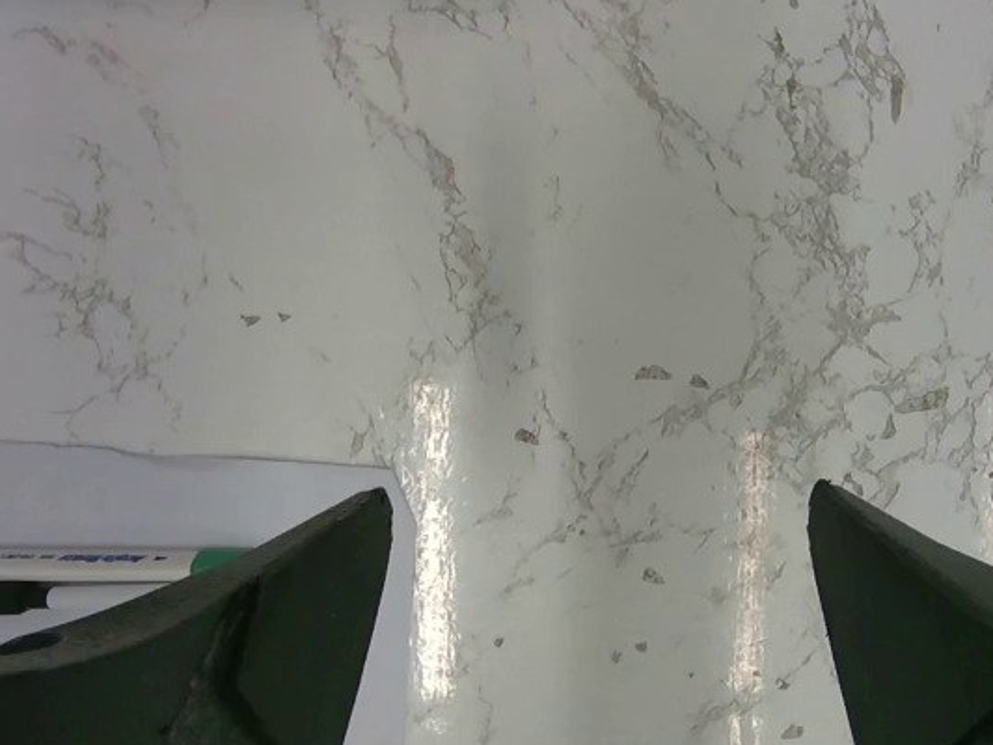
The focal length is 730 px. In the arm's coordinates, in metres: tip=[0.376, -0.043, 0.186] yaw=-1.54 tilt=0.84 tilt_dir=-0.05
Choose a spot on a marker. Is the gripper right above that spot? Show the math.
Marker: pixel (101, 559)
Where the gripper would land: (568, 437)
Gap right in the picture ~ -0.196 m
Gap up in the picture ~ -0.049 m
Picture right, in the arm's axes = (cos(yaw), sin(yaw)) = (cos(-1.54), sin(-1.54)) = (0.031, -1.000)
Picture up, in the arm's axes = (-sin(yaw), cos(yaw)) = (1.000, 0.031)
Move = gap right * picture right + gap up * picture up = -0.196 * (0.031, -1.000) + (-0.049) * (1.000, 0.031) = (-0.055, 0.194) m
New position = tip + move = (0.376, -0.043) + (-0.055, 0.194) = (0.321, 0.151) m
Length of the move = sqrt((-0.055)**2 + 0.194**2) = 0.202 m
Lined up (within 0.02 m)? 0.202 >= 0.02, so no
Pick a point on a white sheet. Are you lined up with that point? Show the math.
White sheet: pixel (185, 494)
Where the gripper would land: (568, 437)
Gap right in the picture ~ -0.163 m
Gap up in the picture ~ -0.023 m
Picture right, in the arm's axes = (cos(yaw), sin(yaw)) = (cos(-1.54), sin(-1.54)) = (0.031, -1.000)
Picture up, in the arm's axes = (-sin(yaw), cos(yaw)) = (1.000, 0.031)
Move = gap right * picture right + gap up * picture up = -0.163 * (0.031, -1.000) + (-0.023) * (1.000, 0.031) = (-0.028, 0.162) m
New position = tip + move = (0.376, -0.043) + (-0.028, 0.162) = (0.348, 0.119) m
Length of the move = sqrt((-0.028)**2 + 0.162**2) = 0.164 m
Lined up (within 0.02 m)? 0.164 >= 0.02, so no
